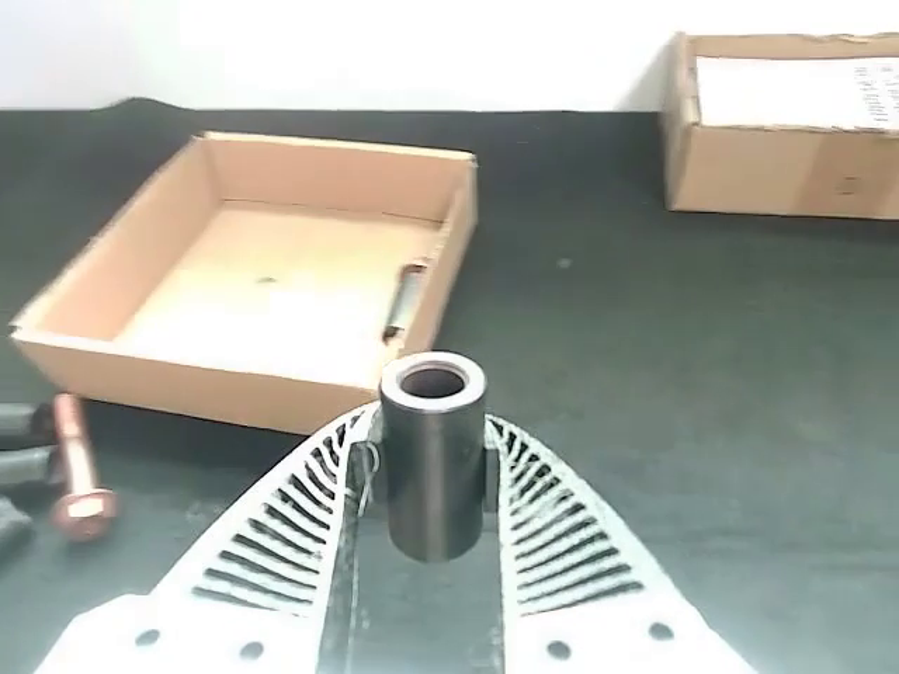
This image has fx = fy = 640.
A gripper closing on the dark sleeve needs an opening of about 1.9 cm.
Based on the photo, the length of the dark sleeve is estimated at 4.1 cm.
